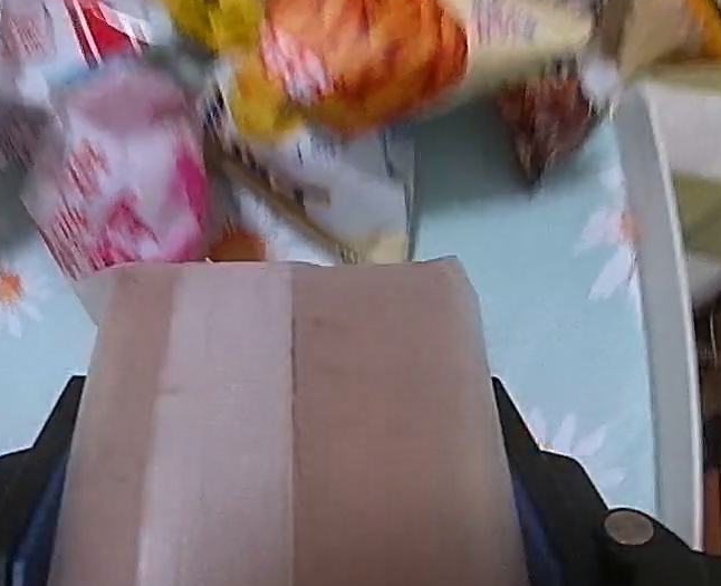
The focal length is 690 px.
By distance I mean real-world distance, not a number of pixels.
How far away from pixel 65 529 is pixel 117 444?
1.4 centimetres

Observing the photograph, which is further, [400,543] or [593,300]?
[593,300]

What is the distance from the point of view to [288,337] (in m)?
0.105

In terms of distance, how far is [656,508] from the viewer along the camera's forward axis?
194mm

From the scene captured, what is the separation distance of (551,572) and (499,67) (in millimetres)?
147

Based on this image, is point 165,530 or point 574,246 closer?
point 165,530

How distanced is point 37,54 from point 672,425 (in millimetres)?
238

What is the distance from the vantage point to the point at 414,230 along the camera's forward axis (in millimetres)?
243

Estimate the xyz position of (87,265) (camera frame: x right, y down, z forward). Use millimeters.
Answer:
(-81, -7, 192)

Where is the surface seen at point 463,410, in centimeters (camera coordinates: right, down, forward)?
(1.5, 1.7, 9.9)

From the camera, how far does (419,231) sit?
243 millimetres

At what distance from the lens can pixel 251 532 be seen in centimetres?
8.0

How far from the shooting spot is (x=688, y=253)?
1.779 ft

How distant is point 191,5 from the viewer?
24.6cm

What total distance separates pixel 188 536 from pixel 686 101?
0.548m

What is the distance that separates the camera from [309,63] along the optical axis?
18.4 centimetres

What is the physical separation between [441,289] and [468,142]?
0.154m

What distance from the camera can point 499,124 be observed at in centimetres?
26.0

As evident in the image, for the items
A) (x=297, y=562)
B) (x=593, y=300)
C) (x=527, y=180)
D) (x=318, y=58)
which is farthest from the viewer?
(x=527, y=180)

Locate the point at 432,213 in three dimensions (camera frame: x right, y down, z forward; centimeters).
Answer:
(2.6, -2.8, 24.6)

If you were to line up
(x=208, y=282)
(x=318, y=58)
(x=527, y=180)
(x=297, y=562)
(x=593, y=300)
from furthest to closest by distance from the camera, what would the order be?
(x=527, y=180) → (x=593, y=300) → (x=318, y=58) → (x=208, y=282) → (x=297, y=562)

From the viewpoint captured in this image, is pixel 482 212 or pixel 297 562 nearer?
pixel 297 562

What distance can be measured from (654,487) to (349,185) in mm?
137
